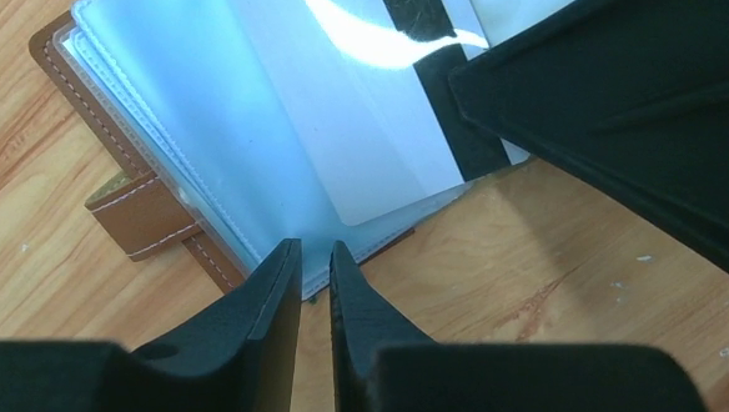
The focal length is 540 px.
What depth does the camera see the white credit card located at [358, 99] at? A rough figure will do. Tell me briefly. About 6 inches.
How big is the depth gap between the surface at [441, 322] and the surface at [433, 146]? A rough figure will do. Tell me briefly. Approximately 1 inch.
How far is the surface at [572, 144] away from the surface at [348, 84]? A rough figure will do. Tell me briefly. It comes to 2 inches.
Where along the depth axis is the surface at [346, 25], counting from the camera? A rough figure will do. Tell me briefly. Roughly 5 inches.
